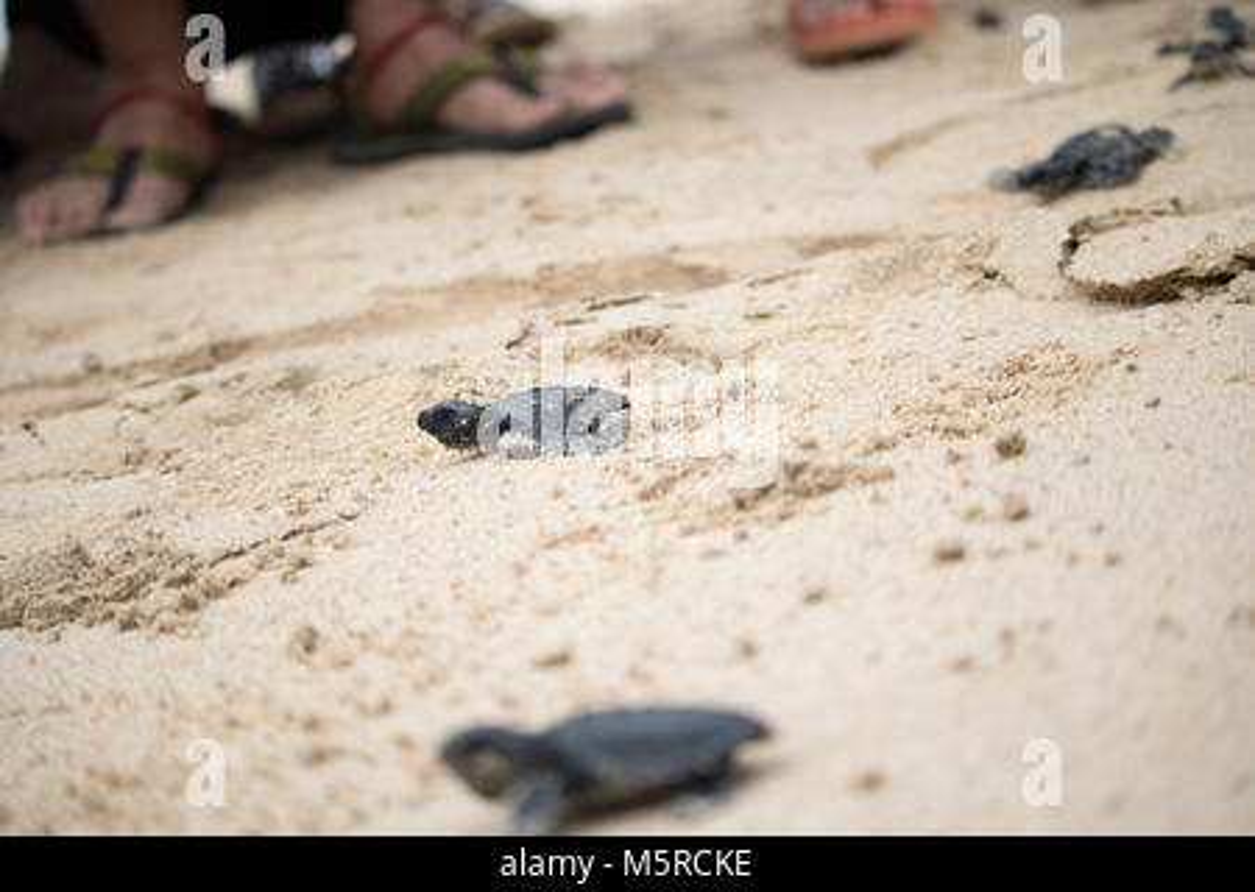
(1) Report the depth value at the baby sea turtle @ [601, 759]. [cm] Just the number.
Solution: 29.4
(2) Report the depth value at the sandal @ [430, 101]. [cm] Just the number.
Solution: 74.8
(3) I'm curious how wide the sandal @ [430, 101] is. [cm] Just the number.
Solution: 8.1
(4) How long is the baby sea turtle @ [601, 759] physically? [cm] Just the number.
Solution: 7.1
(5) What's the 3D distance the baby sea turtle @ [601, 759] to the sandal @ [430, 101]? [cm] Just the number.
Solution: 54.1
